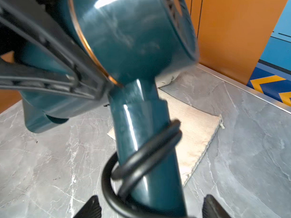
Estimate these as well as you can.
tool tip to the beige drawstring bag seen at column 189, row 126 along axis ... 31.5 cm
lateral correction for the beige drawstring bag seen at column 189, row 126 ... 10.3 cm to the right
